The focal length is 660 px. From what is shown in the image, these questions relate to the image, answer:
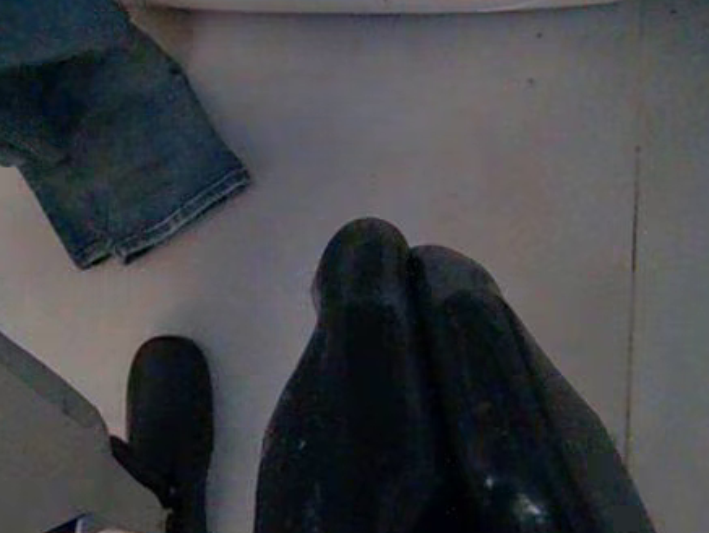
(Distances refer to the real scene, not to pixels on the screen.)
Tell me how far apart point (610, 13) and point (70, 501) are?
54.2cm

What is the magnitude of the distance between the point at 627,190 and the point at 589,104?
7.8 cm

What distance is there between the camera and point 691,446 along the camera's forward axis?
0.535 metres

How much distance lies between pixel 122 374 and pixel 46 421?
263 mm

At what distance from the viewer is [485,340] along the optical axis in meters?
0.069

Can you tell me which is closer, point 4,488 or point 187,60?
point 4,488

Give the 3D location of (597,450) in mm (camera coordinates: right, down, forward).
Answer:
(23, 17, 65)

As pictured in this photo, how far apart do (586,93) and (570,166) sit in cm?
6.5

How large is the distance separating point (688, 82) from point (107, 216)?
502mm

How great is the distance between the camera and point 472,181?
1.845 feet

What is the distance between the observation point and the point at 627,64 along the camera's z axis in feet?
1.851

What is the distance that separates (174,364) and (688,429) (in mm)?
408

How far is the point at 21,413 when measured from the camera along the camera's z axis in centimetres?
29.1

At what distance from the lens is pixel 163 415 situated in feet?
1.729

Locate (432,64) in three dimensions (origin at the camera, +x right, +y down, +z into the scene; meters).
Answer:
(0.067, -0.176, 0.572)

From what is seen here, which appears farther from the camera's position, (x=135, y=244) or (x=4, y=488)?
(x=135, y=244)

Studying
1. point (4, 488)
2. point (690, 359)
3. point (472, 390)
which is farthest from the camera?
point (690, 359)

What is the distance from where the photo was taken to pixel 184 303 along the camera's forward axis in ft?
1.874

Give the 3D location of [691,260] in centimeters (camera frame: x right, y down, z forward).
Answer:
(26.9, -0.5, 55.1)

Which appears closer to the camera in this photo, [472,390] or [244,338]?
[472,390]

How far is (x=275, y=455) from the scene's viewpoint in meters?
0.063

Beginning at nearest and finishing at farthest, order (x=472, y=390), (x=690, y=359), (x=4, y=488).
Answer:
(x=472, y=390) < (x=4, y=488) < (x=690, y=359)

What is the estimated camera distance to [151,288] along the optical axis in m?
0.572
